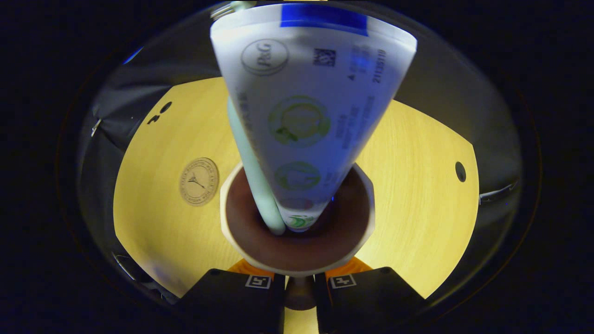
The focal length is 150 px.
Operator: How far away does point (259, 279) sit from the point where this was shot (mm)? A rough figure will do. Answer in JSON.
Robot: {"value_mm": 61}
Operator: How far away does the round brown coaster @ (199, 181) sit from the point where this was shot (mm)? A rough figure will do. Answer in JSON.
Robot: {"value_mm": 215}
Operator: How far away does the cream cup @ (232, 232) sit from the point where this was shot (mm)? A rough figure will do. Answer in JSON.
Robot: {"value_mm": 63}
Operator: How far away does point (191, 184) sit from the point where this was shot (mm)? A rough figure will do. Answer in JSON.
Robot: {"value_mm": 213}
